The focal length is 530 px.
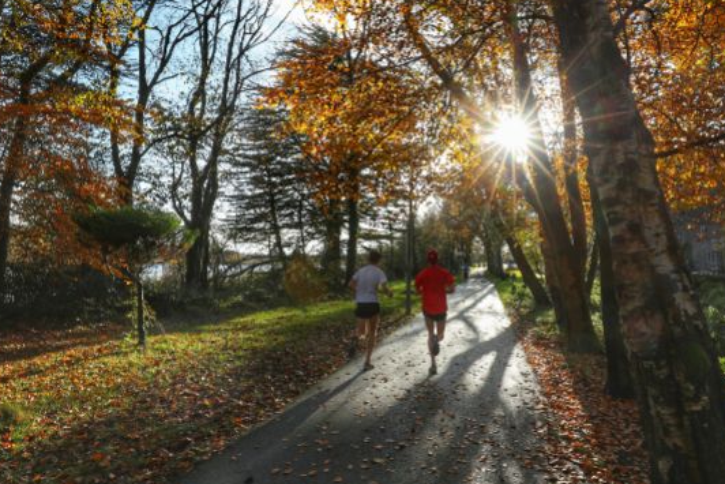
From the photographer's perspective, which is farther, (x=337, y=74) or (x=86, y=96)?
(x=86, y=96)

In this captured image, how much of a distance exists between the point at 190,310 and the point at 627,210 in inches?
733

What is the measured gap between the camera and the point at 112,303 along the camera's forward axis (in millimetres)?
18438

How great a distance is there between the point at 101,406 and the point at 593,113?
6938mm

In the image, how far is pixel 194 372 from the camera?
9.46m

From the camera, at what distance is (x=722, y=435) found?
3.85 metres

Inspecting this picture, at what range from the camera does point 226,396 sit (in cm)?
819

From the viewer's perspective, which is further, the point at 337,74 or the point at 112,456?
the point at 337,74

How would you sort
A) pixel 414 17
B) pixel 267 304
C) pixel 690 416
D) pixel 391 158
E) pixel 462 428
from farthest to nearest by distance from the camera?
pixel 267 304, pixel 391 158, pixel 414 17, pixel 462 428, pixel 690 416

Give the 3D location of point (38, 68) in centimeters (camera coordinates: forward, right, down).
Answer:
(1193, -693, -376)

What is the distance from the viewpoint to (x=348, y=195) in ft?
32.5

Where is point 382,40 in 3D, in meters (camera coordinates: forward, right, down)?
(8.45, 0.33, -3.30)

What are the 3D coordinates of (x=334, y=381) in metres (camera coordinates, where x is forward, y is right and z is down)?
(9.04, -0.43, 2.29)

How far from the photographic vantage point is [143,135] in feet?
46.2

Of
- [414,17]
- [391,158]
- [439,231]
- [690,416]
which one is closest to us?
[690,416]

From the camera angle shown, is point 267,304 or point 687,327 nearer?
point 687,327

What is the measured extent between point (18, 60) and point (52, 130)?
6142 mm

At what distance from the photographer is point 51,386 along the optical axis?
8.60 metres

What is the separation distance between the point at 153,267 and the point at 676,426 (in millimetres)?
11777

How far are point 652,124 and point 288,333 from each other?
9.48m

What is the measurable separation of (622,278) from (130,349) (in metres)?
10.4

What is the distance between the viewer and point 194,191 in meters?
24.9

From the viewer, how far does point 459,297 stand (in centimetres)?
2666
